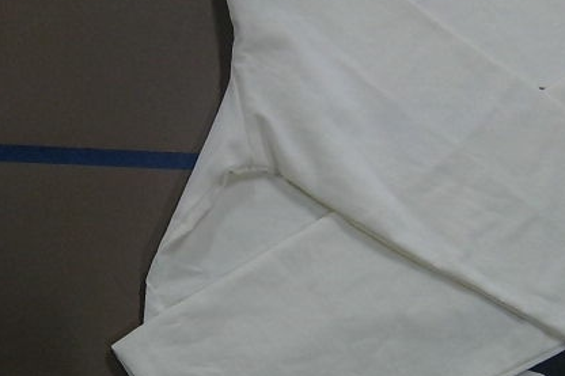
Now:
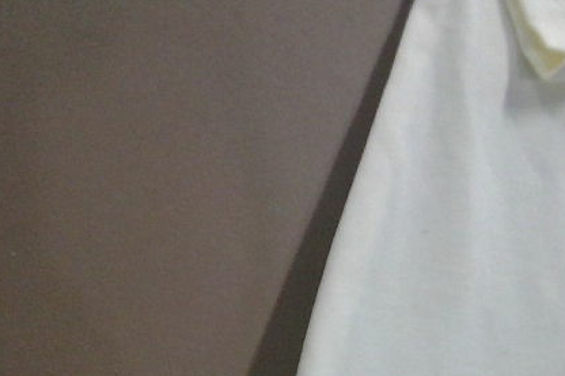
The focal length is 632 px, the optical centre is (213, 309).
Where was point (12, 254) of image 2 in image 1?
out of view
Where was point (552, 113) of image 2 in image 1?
out of view
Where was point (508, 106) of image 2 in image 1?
out of view
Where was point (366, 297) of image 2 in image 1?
out of view
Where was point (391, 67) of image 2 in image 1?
out of view
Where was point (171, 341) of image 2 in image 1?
out of view
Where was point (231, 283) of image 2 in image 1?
out of view
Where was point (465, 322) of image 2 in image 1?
out of view
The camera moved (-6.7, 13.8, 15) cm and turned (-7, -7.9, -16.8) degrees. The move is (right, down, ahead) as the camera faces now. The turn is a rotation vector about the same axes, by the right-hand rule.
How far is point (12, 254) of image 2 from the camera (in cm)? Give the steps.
Match in image 1: out of view, so can't triangulate
Estimated depth ≈ 17.5 cm
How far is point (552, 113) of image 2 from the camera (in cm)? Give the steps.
Match in image 1: out of view, so can't triangulate
Estimated depth ≈ 18.1 cm
